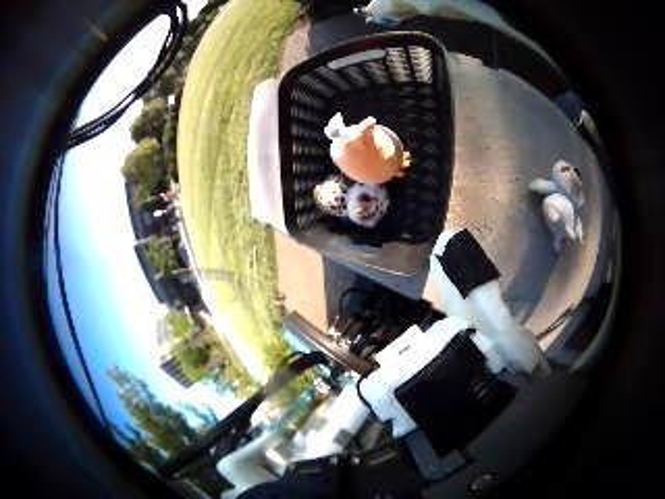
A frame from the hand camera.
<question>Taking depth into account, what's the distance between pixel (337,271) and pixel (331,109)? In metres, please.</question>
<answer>1.115</answer>
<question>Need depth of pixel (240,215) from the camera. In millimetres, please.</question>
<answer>1992</answer>
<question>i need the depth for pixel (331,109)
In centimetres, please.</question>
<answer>30.7</answer>
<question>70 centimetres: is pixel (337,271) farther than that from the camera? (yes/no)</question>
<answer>Yes.</answer>
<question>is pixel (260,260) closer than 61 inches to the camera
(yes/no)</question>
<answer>No.</answer>
